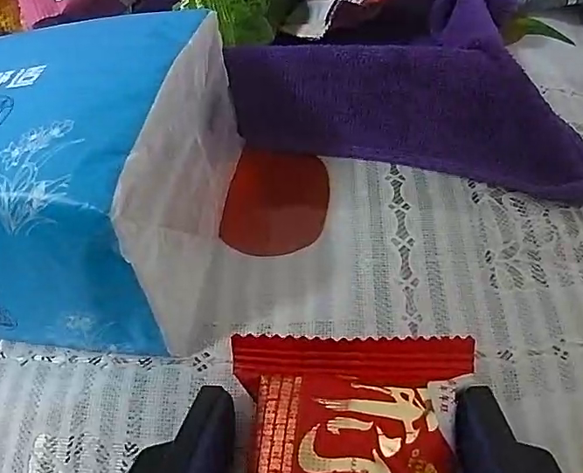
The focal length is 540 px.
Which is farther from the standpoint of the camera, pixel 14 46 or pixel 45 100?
pixel 14 46

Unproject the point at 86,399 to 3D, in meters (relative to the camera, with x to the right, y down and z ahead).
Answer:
(-0.055, 0.042, 0.130)

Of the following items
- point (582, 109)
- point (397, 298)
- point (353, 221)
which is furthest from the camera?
point (582, 109)

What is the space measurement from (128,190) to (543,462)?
0.312 ft

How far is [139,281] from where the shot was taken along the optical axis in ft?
0.376

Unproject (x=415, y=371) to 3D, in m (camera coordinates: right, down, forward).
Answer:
(0.027, 0.029, 0.112)

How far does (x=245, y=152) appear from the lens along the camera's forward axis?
0.189m

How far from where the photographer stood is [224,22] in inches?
7.99

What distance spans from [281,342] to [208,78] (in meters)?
0.080

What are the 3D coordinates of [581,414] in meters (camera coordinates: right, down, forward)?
(0.071, 0.043, 0.113)

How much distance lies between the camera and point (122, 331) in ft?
0.421

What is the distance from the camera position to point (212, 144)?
157 millimetres

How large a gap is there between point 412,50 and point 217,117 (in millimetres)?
65

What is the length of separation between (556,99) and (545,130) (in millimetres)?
56

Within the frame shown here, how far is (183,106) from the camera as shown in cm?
13.3

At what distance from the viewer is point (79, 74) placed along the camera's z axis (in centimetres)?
12.6

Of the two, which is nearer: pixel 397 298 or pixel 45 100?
pixel 45 100

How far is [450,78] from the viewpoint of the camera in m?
0.158

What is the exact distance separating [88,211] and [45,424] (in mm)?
65

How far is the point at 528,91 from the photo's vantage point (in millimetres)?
156

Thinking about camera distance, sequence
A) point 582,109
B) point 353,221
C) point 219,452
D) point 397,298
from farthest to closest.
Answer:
point 582,109, point 353,221, point 397,298, point 219,452

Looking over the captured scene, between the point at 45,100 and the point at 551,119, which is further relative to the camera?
the point at 551,119

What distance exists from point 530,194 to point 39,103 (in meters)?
0.147
